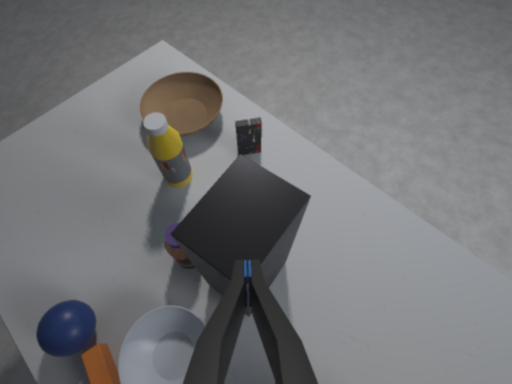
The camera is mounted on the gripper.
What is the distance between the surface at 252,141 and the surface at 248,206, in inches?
11.0 inches
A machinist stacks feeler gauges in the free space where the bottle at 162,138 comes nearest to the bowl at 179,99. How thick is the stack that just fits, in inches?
1.4 inches
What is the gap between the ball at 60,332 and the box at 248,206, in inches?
6.0 inches
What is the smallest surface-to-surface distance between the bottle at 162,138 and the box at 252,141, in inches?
3.4 inches
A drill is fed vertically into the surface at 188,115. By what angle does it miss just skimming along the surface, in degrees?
90°
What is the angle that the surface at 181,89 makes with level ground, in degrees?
41°
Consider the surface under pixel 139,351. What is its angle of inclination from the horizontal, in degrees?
46°
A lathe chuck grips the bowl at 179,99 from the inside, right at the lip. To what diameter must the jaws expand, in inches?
5.9 inches
